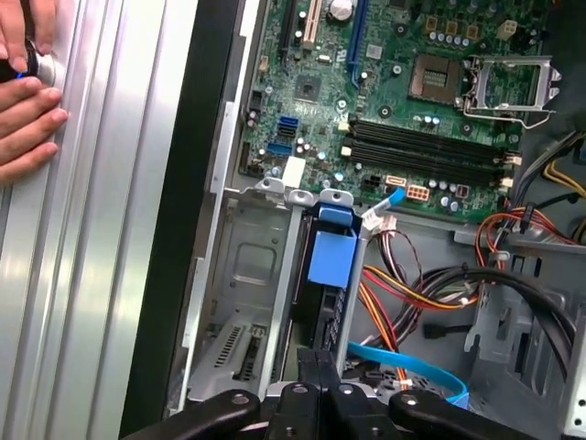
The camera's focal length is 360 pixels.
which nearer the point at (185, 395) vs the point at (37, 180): The point at (185, 395)
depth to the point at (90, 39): 0.344 meters
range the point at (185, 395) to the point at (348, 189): 0.215 meters
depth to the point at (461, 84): 0.324 meters
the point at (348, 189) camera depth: 0.327 meters
